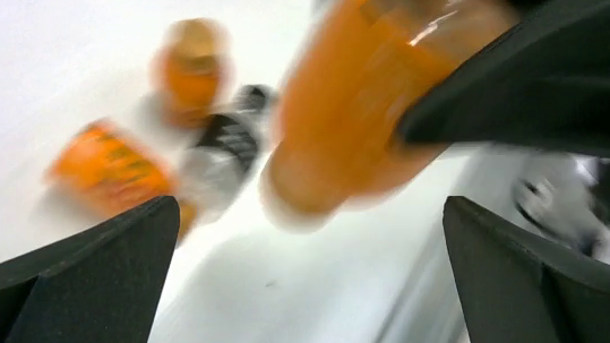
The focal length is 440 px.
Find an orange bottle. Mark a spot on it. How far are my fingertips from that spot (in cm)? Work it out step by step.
Where the fingertips would meet: at (309, 205), depth ≈ 14.9 cm
Orange bottle: at (191, 62), depth ≈ 35.7 cm
Ahead = object depth - fingertip depth = 35.7 - 14.9 = 20.8 cm
Right of the fingertips ≈ -10.3 cm
Down from the fingertips ≈ -9.2 cm
Distance = √(ahead² + right² + down²) = √(20.8² + (-10.3)² + (-9.2)²) = 25.0 cm
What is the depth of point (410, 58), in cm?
11.7
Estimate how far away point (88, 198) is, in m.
0.35
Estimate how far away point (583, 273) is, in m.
0.08
